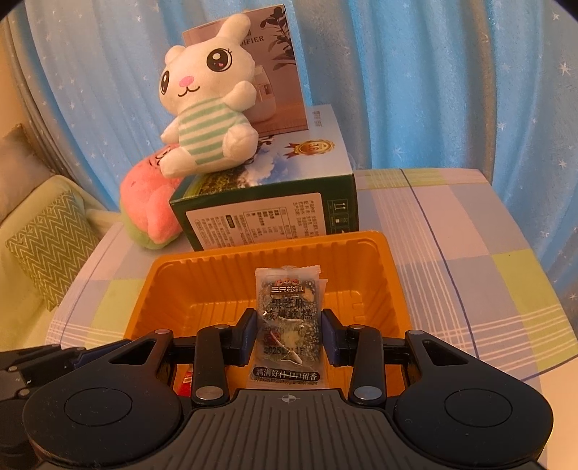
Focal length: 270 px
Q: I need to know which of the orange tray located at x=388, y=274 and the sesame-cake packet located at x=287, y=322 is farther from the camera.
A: The orange tray is the farther one.
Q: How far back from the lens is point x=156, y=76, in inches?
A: Estimated at 20.6 inches.
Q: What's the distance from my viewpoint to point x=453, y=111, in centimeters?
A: Depth: 41.1 centimeters.
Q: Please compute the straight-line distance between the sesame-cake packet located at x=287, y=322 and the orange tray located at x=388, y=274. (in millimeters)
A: Just about 134 millimeters.
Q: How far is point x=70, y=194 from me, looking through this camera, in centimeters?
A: 89.0 centimeters, roughly.
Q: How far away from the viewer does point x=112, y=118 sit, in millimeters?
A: Point x=112, y=118 sits about 736 millimeters away.
